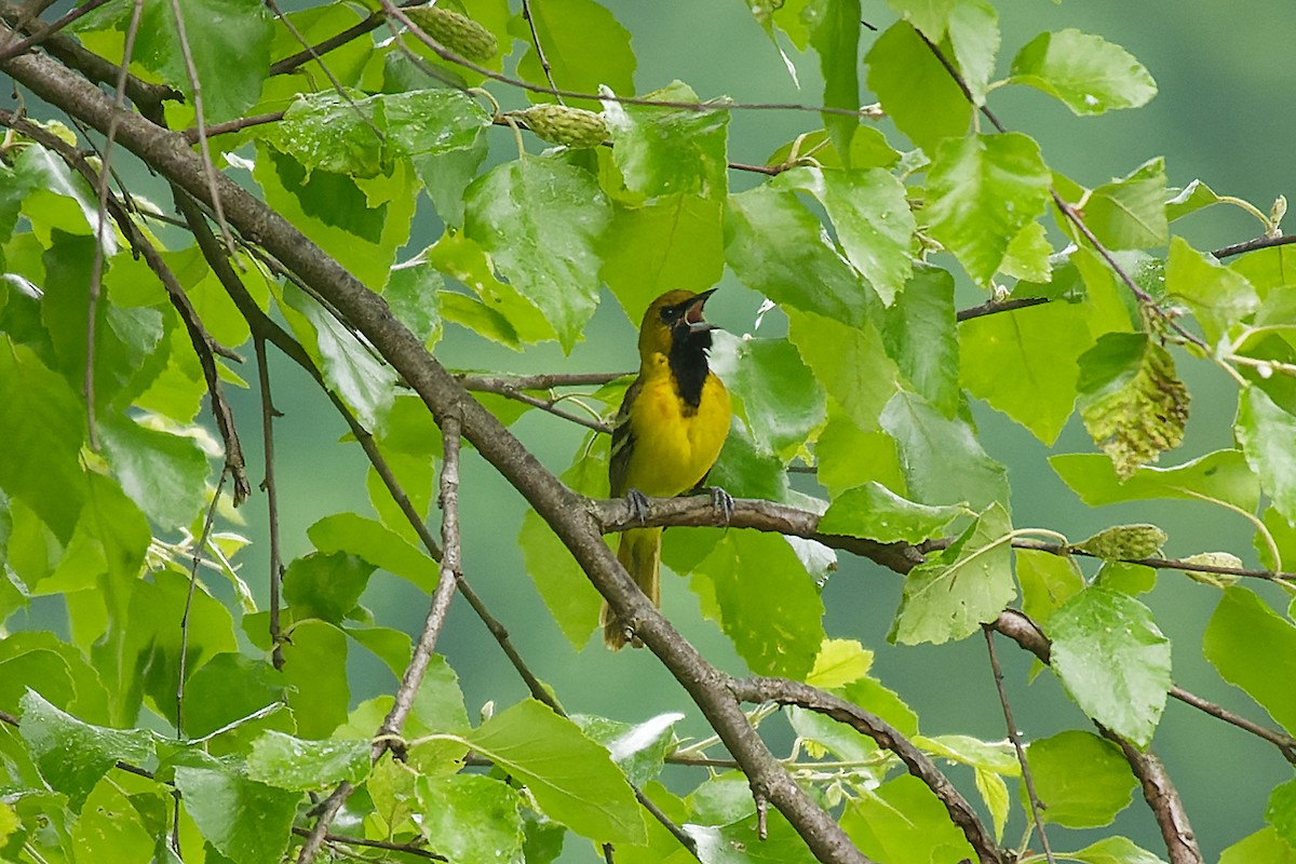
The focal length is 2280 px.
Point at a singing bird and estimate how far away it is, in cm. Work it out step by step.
Location: (665, 432)
Edges: (621, 647), (691, 292)
Apparent size = √((691 - 621)² + (647 - 292)²) = 362 px
Real size ≈ 15.0 cm
Distance from the camera = focal length · real size / apparent size = 2280 · 15.0 / 362 = 94.5 cm
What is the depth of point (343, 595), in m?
0.68
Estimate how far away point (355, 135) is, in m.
0.59
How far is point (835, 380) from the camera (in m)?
0.62
